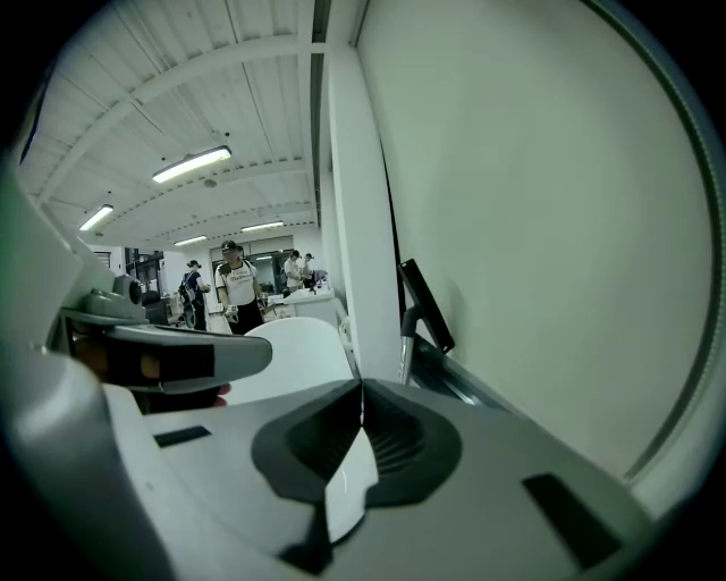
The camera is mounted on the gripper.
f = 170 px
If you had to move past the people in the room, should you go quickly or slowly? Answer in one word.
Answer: Slowly
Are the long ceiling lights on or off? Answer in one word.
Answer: On
Distance, the spot at <405, 346> to pixel <446, 351>, in cm?
Answer: 11.5 cm
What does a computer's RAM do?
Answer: RAM temporarily holds the data and programs a computer is using so the processor can reach them quickly.
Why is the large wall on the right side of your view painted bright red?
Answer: The wall on the right isn't bright red; it's a pale, greenish white.
Work out how far the spot at <405, 346> is from the camera's viewpoint. (in cm)
Answer: 41.5 cm
Range to pixel <482, 200>, in cm?
Answer: 26.6 cm
